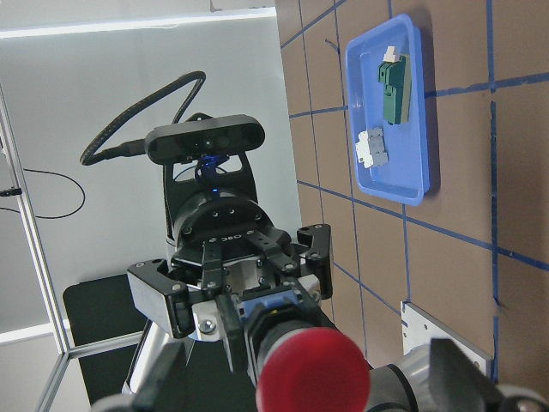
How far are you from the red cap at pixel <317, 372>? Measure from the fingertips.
Distance is 3.1 centimeters.

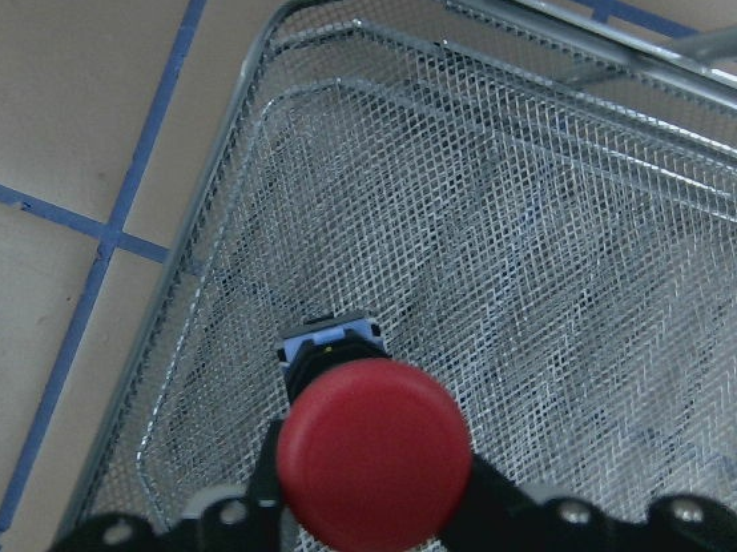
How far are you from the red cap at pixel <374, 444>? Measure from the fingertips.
Distance is 3.5 centimeters.

